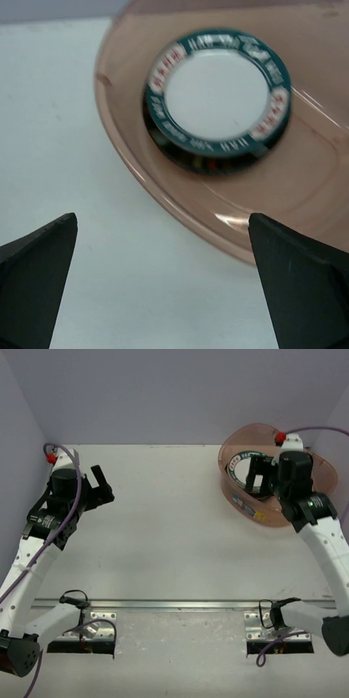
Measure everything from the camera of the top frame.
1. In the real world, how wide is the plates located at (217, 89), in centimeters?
Just about 20.5 cm.
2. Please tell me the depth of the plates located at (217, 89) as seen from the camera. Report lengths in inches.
Roughly 16.9 in from the viewpoint.
